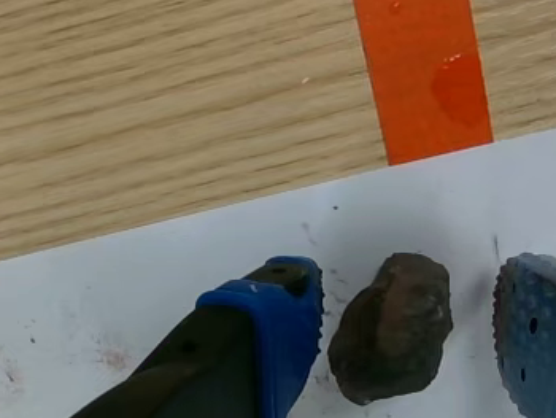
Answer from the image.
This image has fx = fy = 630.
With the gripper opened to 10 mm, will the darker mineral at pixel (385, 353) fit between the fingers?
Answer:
No.
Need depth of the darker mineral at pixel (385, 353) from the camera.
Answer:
It's about 11.6 cm away.
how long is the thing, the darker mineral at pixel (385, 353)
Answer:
It's 3.1 cm long.
